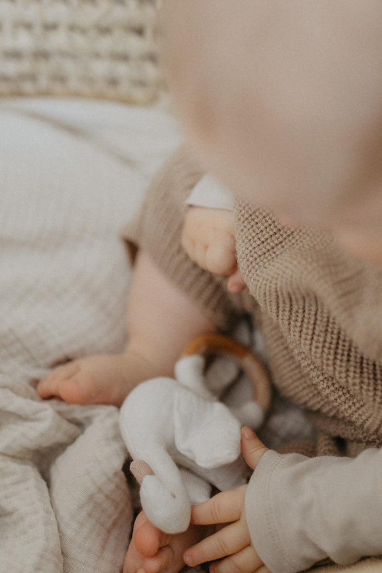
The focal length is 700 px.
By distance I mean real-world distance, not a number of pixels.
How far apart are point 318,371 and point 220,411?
0.10 metres

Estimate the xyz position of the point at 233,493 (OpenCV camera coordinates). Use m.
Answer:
(0.03, 0.17, 0.55)

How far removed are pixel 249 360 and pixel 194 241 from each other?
0.51ft

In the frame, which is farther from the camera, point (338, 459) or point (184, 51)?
point (338, 459)

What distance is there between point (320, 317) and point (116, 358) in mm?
228

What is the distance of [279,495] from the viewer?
499 millimetres

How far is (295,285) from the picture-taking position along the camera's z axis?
52 cm

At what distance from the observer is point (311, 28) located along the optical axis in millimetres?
329

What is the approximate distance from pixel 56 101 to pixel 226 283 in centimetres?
40

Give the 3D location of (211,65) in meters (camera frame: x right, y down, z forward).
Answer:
(0.01, -0.11, 0.35)

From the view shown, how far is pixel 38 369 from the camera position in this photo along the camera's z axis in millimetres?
682

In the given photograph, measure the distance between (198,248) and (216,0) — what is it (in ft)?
0.95

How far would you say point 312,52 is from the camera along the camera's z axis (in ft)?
1.08

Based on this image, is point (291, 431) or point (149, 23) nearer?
point (291, 431)

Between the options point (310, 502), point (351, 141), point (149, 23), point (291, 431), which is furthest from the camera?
point (149, 23)

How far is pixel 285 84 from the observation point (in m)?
0.33

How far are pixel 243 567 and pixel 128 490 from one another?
0.42ft

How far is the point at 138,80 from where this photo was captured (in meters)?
0.95

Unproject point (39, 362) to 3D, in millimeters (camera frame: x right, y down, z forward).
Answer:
(-150, 76, 688)

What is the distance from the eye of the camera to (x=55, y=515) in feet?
1.86

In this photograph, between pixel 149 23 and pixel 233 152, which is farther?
pixel 149 23

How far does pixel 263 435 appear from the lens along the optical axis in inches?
27.4

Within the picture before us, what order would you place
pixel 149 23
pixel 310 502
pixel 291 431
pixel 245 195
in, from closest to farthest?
1. pixel 245 195
2. pixel 310 502
3. pixel 291 431
4. pixel 149 23
